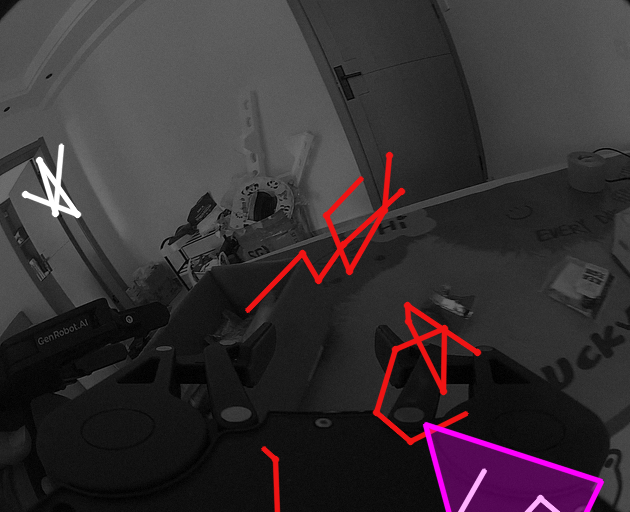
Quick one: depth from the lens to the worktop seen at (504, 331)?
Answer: It's about 0.24 m away.
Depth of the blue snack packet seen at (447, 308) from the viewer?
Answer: 0.27 m or so.
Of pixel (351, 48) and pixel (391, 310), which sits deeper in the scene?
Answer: Looks like pixel (351, 48).
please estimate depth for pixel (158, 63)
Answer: The camera is 1.47 m from pixel (158, 63).
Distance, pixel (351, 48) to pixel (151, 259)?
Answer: Looks like 2.37 m.
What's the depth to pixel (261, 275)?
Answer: Its depth is about 0.34 m.
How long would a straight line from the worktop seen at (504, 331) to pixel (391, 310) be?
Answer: Around 0.14 m, point to point.
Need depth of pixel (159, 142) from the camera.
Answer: 1.80 m.
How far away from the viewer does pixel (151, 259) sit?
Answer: Roughly 2.39 m from the viewpoint.
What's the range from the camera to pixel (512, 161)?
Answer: I'd estimate 1.31 m.
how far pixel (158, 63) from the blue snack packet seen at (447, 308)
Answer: 2.26 m
